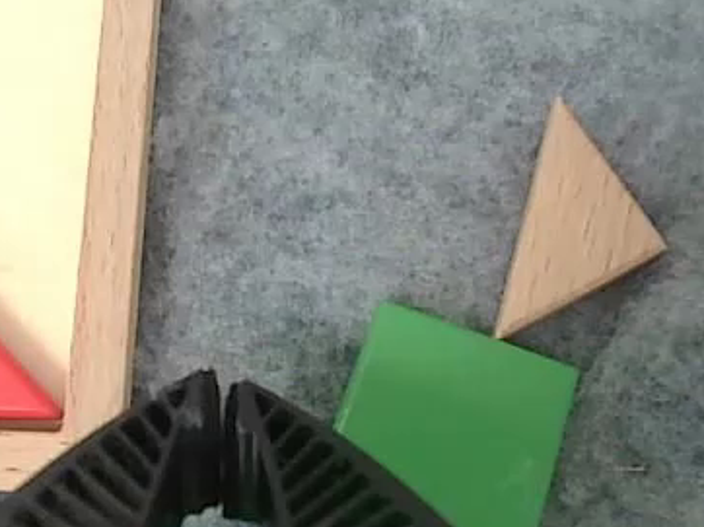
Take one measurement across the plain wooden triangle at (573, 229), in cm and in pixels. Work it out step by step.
True size ≈ 2.5 cm
Opposite edges: (523, 216), (663, 252)
Size in pixels = sqrt((663 - 523)^2 + (252 - 216)^2) = 145 px
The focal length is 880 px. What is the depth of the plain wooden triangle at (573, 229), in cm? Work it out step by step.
Distance from the camera = focal length * true size / size in pixels = 880 * 2.5 / 145 = 15.2 cm
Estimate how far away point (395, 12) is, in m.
0.178
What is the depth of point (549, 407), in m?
0.148
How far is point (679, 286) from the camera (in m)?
0.164
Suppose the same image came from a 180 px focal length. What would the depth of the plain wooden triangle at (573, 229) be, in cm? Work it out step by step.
Distance from the camera = focal length * true size / size in pixels = 180 * 2.5 / 145 = 3.1 cm
